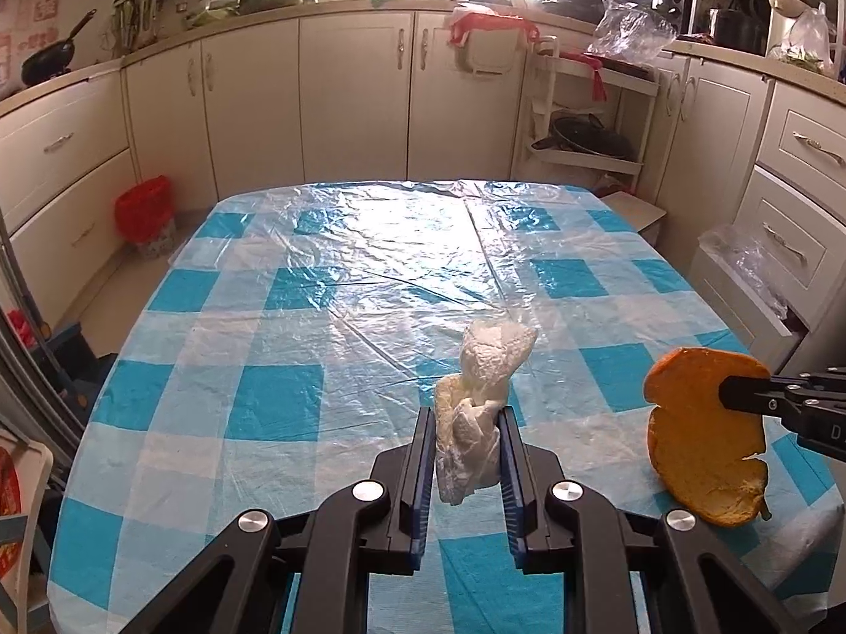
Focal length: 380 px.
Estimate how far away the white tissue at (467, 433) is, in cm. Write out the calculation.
Physical size ≈ 6.4 cm
Opposite edges: (449, 503), (496, 322)
Size in the image = √((496 - 449)² + (503 - 322)²) = 187 px
Distance = focal length · physical size / size in the image = 380 · 6.4 / 187 = 13.0 cm
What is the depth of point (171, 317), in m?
0.226
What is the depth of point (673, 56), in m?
0.761
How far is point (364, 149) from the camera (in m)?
1.135
